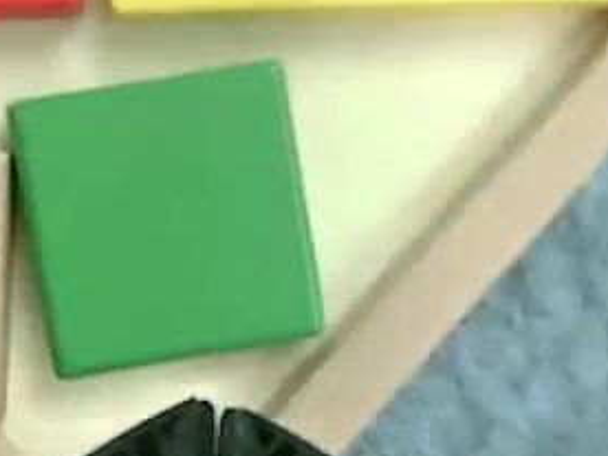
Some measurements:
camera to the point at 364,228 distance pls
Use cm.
14 centimetres
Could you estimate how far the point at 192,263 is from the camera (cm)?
13 centimetres
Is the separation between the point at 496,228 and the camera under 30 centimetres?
yep
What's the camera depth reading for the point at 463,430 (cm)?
14 centimetres
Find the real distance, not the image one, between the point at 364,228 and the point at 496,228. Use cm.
2 centimetres
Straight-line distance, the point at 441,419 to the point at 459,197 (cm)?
3 centimetres
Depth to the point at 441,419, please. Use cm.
14 centimetres
